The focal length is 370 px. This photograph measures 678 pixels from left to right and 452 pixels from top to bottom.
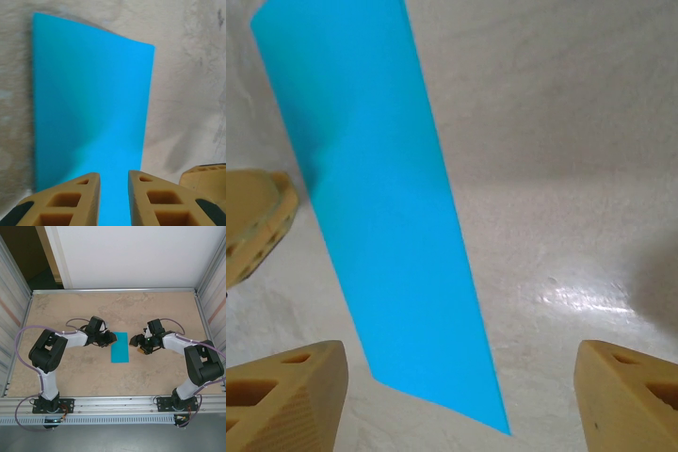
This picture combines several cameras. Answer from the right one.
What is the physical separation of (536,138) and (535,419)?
107 millimetres

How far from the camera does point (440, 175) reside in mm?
131

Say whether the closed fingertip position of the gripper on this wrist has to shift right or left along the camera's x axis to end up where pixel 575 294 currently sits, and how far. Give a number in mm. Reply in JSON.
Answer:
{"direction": "right", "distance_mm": 34}

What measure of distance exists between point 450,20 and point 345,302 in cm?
16.7

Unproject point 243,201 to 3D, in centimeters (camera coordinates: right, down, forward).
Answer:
(-8.0, -0.9, 14.3)

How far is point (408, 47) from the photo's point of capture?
0.12 metres

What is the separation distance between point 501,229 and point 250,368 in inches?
3.06

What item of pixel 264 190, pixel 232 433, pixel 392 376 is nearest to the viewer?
pixel 232 433

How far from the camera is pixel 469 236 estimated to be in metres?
0.13

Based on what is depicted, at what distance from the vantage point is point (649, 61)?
7.7 cm

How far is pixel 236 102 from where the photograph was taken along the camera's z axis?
22.7 cm

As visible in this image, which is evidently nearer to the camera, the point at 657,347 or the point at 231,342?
the point at 657,347

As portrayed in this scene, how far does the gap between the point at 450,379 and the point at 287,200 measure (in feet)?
0.36

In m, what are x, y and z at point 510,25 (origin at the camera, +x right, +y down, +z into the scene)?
(0.015, -0.052, 0.095)

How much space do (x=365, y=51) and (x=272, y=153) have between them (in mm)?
113

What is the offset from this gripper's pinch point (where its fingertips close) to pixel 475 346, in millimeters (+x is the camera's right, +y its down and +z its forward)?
(7, 16, 58)

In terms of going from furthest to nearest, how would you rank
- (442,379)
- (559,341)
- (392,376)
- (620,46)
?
(392,376) > (442,379) > (559,341) > (620,46)

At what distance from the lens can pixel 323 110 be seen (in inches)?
6.53

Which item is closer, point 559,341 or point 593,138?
point 593,138

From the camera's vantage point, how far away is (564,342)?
0.12 metres

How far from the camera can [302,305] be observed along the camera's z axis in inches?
10.69

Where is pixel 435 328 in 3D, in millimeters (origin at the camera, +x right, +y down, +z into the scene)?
(-7, 46, 167)

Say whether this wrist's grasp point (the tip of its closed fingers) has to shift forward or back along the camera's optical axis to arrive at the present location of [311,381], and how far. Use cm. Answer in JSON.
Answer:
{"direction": "back", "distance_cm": 1.9}

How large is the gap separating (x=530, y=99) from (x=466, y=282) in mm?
72

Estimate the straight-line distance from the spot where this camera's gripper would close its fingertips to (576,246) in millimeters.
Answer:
44

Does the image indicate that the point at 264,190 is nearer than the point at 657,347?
No

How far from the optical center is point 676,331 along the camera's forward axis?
93 millimetres
